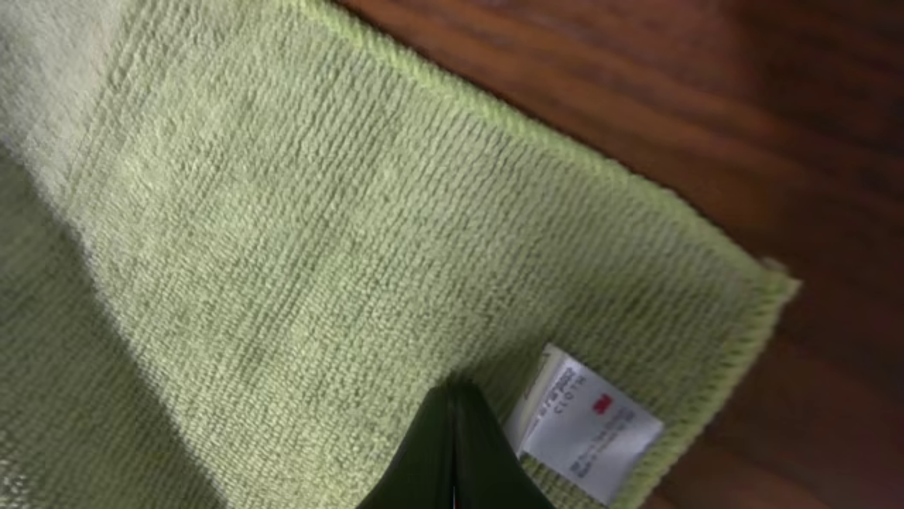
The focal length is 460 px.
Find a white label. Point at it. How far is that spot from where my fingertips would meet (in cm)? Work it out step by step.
Where the fingertips would meet: at (446, 421), depth: about 9.5 cm
White label: at (579, 424), depth: about 9.3 cm
Ahead = object depth - fingertip depth = 9.3 - 9.5 = -0.2 cm
Right of the fingertips: about 2.7 cm
Down from the fingertips: about 0.0 cm
Straight-line distance = sqrt(ahead^2 + right^2 + down^2) = sqrt((-0.2)^2 + 2.7^2 + 0.0^2) = 2.7 cm
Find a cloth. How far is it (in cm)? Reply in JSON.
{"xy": [308, 235], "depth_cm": 9.9}
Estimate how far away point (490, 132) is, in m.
0.093
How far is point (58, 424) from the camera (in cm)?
10.7
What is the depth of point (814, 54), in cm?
8.5
